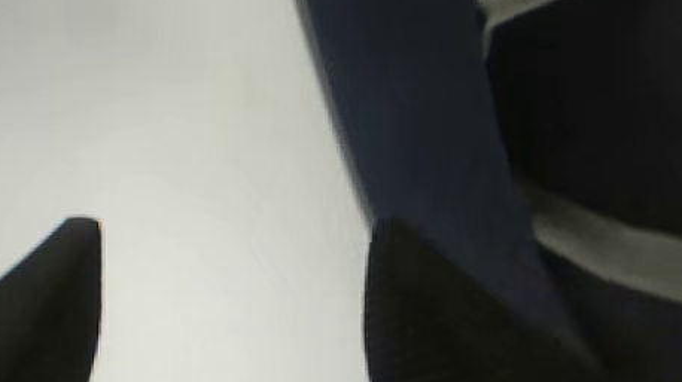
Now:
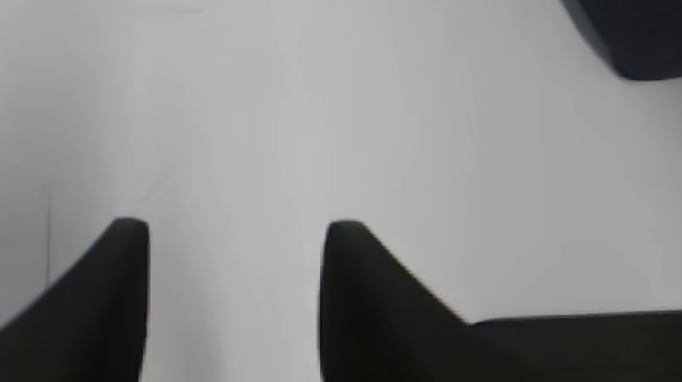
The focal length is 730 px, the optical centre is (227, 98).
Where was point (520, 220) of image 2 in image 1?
out of view
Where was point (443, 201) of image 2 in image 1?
out of view
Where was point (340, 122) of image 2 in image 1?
out of view
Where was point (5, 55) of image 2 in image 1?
out of view
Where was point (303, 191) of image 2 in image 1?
out of view
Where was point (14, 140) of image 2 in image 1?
out of view
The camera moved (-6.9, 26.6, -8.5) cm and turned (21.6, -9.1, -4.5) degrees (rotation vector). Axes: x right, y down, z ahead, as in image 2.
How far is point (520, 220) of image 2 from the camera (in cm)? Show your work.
Match in image 1: out of view, so can't triangulate
Depth by eye ≈ 34.2 cm
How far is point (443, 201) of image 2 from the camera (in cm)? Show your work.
Match in image 1: out of view, so can't triangulate
Depth by eye ≈ 34.6 cm
